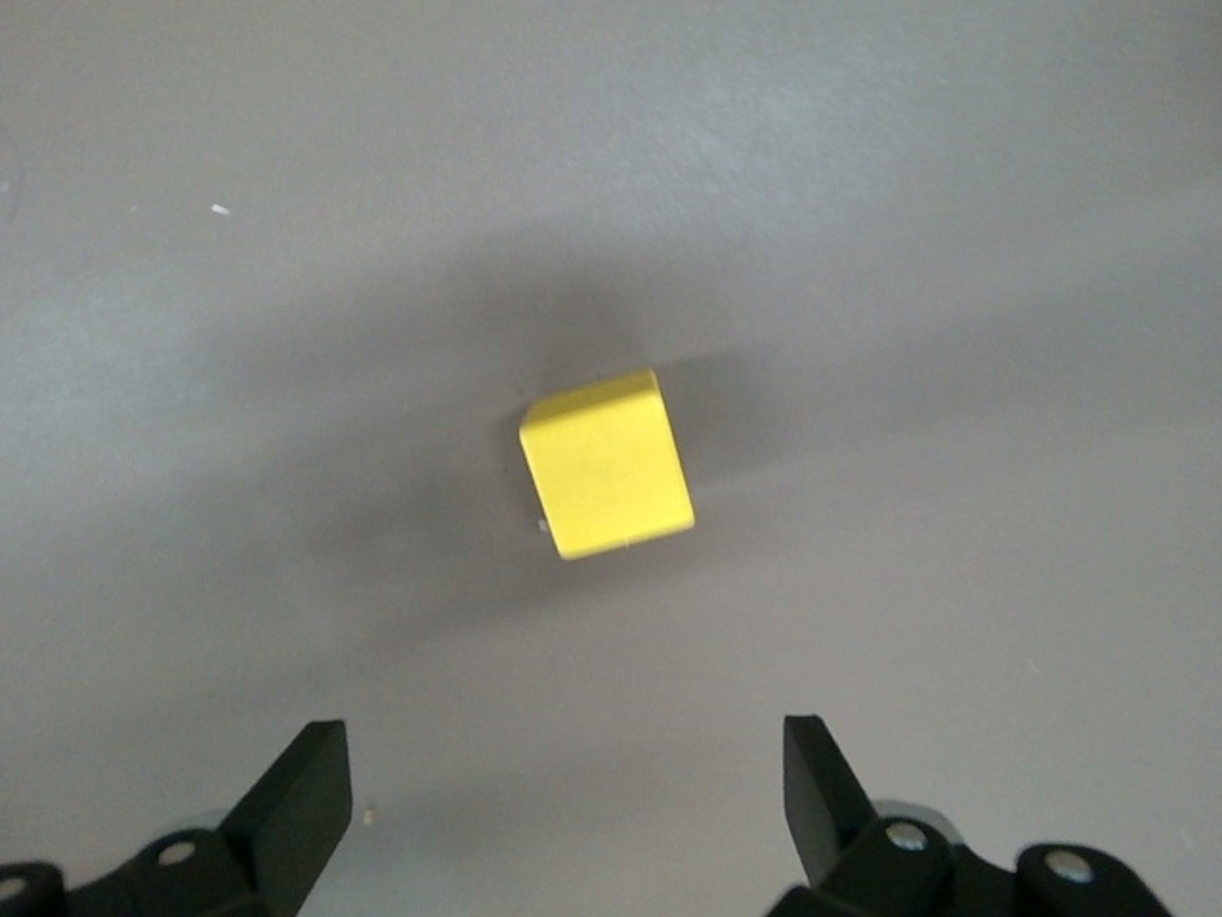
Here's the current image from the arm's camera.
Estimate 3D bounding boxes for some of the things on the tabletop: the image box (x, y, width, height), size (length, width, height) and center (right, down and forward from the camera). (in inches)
yellow cube: [519, 371, 176, 189], [2.2, 2.0, 1.8], [0.0, 0.0, 11.0] in

